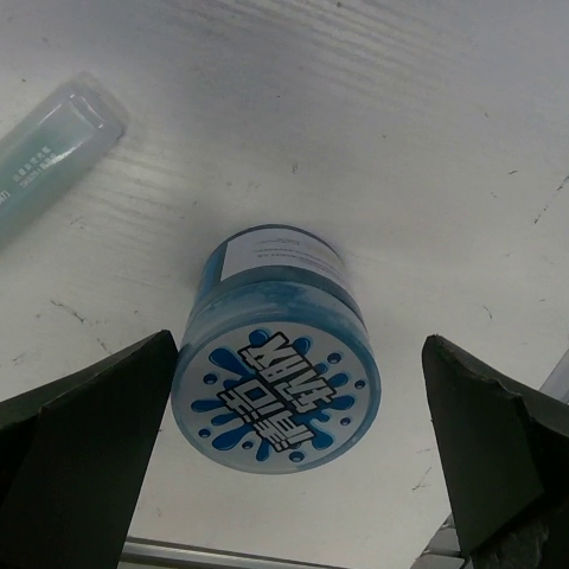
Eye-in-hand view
- Please report the distance between the lens and the green highlighter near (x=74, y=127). (in m) Roughly is fine.
- Roughly 0.15 m
- Test item: indicate whether the green highlighter is located left or right of the gripper.
- Left
